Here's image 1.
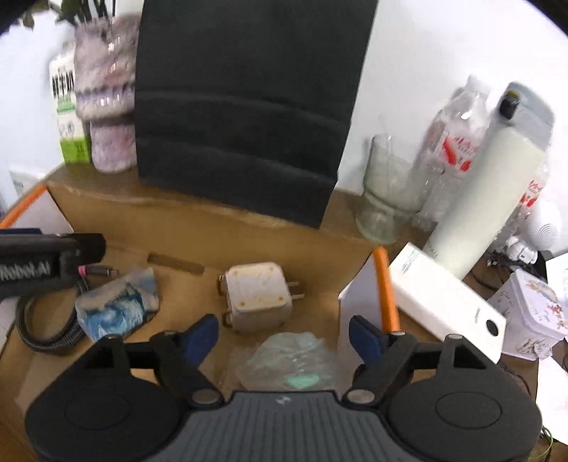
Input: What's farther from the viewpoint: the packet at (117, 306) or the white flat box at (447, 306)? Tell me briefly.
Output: The white flat box is more distant.
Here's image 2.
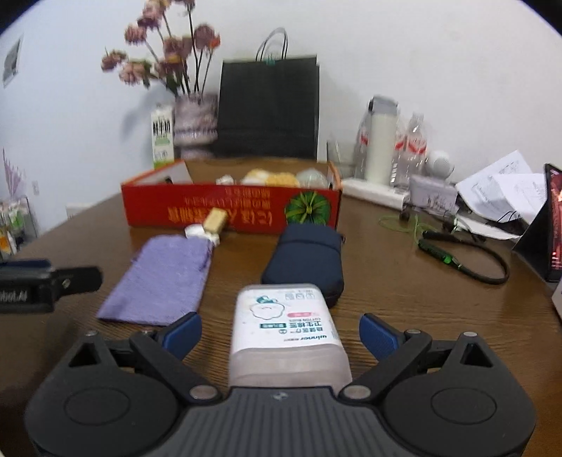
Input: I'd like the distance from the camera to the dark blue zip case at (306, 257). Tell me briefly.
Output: Depth: 24.7 centimeters.
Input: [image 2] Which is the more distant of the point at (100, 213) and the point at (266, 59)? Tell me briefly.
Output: The point at (266, 59) sits farther back.
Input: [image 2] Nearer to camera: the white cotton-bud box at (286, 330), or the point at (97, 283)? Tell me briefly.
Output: It looks like the white cotton-bud box at (286, 330) is nearer.
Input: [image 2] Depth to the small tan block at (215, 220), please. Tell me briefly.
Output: Looks like 32.5 centimeters.
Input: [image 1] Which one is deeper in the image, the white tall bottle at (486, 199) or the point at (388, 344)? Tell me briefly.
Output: The white tall bottle at (486, 199), it's more distant.
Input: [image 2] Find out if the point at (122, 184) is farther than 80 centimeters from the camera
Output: Nope.
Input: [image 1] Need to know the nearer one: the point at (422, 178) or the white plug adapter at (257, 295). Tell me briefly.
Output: The closer one is the white plug adapter at (257, 295).
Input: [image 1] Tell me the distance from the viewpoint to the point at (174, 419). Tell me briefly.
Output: 4.5 centimeters, roughly.
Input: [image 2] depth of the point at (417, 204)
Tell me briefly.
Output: The depth is 48.9 centimeters.
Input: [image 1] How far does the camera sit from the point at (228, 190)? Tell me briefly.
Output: Maybe 29.8 centimeters.
